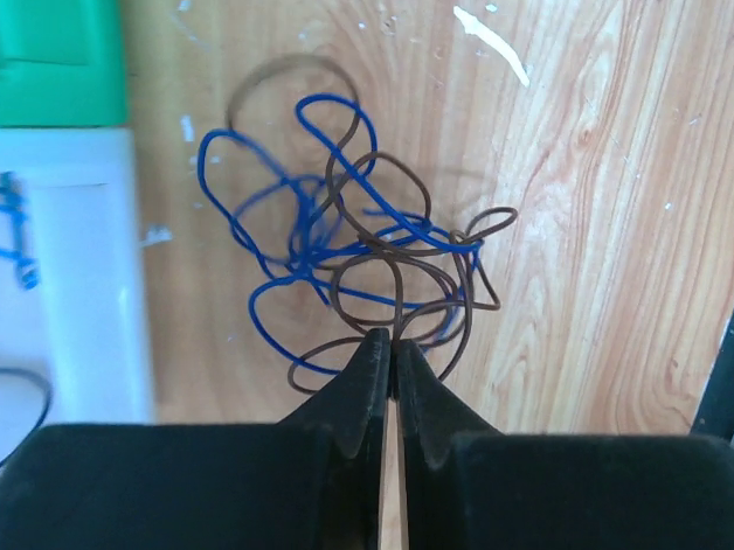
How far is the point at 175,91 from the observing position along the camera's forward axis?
6.82 inches

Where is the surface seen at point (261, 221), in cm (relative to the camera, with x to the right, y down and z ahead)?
(-3.8, -2.0, 18.8)

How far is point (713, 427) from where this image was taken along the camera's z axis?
221 mm

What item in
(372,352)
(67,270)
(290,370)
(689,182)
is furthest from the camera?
(290,370)

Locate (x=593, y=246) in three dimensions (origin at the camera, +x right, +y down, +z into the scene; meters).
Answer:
(0.085, -0.011, 0.185)

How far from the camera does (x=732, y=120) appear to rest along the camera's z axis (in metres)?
0.167

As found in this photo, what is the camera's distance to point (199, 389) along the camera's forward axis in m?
0.214

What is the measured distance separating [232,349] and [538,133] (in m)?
0.143

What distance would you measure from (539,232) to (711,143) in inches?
2.61

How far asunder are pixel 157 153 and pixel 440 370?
134 mm

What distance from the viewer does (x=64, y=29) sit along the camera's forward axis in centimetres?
13.3

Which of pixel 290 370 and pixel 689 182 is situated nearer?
pixel 689 182

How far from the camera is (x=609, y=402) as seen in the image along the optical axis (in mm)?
208

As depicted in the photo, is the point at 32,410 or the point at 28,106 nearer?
the point at 28,106

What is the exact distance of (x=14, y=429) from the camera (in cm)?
18.2

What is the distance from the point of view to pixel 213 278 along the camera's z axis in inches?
7.73

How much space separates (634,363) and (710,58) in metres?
0.116
